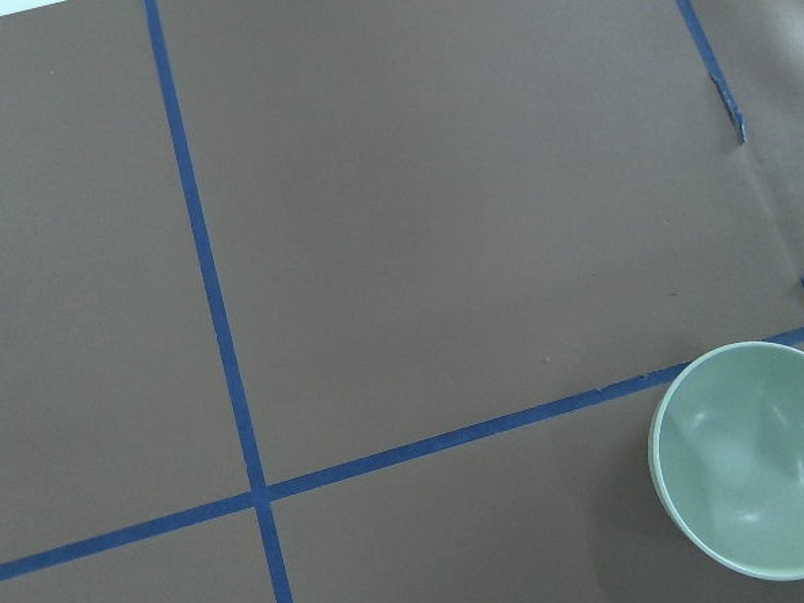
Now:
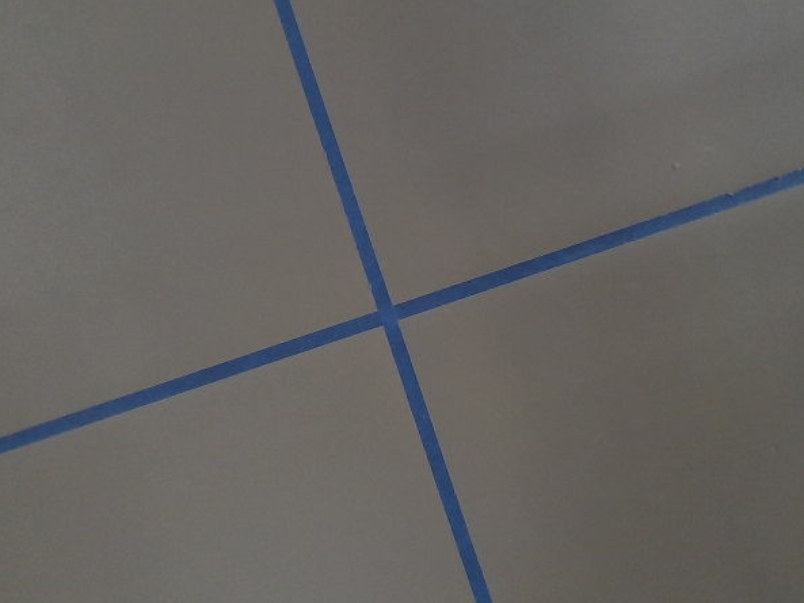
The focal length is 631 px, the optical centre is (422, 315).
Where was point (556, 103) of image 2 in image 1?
[436, 297]
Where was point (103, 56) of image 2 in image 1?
[19, 234]
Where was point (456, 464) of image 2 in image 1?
out of view
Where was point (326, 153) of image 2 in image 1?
[216, 334]
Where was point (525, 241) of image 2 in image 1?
[400, 427]
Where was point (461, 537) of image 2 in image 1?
out of view
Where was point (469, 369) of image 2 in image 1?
[338, 556]
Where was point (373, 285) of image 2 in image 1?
[249, 464]
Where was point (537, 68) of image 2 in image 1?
[420, 264]
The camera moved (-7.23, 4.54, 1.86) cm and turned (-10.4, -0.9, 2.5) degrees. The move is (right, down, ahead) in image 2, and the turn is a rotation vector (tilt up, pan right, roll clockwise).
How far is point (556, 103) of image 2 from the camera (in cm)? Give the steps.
Same point in image 1: (436, 297)
Lens distortion: small
With the camera's turn undone = (436, 297) rotated by (10.4, 0.9, -2.5) degrees = (443, 180)
Disparity in x = 443 − 556 = -113 px
Pixels from centre = 443 − 422 = 21 px
Depth = (focal length × move right − pixels from centre × move ahead) / disparity = (631 × (-7.23) − 21 × 1.86) / (-113) = (-4562.13 − 39.06) / (-113) = -4601.19 / (-113) = 40.7 cm
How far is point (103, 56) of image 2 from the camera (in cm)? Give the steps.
Same point in image 1: (19, 234)
Lens distortion: small
With the camera's turn undone = (19, 234) rotated by (10.4, 0.9, -2.5) degrees = (12, 133)
Disparity in x = 12 − 103 = -91 px
Pixels from centre = 12 − 422 = -410 px
Depth = (focal length × move right − pixels from centre × move ahead) / disparity = (631 × (-7.23) − (-410) × 1.86) / (-91) = (-4562.13 − (-762.6)) / (-91) = -3799.53 / (-91) = 41.8 cm
